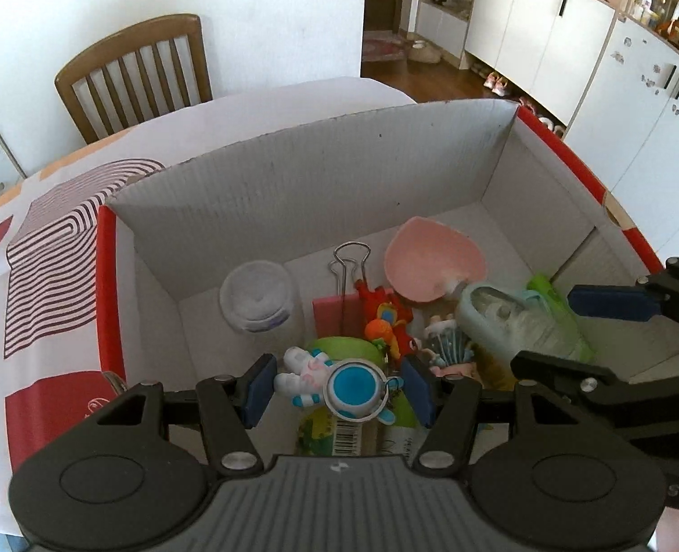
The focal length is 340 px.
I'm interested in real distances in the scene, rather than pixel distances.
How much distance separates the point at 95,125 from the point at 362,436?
1.091 meters

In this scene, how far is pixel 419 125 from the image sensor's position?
0.617 feet

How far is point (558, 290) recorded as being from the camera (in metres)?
0.214

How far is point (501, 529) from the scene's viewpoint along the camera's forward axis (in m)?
0.037

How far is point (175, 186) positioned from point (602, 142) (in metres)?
1.866

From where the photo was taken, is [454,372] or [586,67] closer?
[454,372]

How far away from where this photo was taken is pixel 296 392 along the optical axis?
0.449 ft

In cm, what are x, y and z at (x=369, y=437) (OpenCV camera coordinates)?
(1.4, 7.7, 14.7)

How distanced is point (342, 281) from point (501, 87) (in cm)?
220.2

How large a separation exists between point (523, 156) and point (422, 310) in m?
0.135

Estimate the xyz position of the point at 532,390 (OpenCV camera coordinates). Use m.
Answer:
(0.058, 0.034, 0.085)

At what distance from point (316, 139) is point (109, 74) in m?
0.965

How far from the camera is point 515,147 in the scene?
21.1 centimetres

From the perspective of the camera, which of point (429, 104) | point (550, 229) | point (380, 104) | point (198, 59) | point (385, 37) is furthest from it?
point (385, 37)

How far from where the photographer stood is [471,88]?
188.1 cm

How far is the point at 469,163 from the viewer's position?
0.230 metres

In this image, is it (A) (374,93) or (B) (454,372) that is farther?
(A) (374,93)

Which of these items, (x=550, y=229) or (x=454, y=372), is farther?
(x=550, y=229)

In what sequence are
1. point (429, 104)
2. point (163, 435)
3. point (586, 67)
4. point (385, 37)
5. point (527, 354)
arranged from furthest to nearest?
point (385, 37) → point (586, 67) → point (429, 104) → point (527, 354) → point (163, 435)

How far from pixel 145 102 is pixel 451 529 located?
1.142 m

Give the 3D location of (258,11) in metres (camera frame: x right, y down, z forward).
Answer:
(-0.236, -0.774, 0.740)

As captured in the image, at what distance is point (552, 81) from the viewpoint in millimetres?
1338

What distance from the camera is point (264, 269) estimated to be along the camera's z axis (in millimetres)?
161
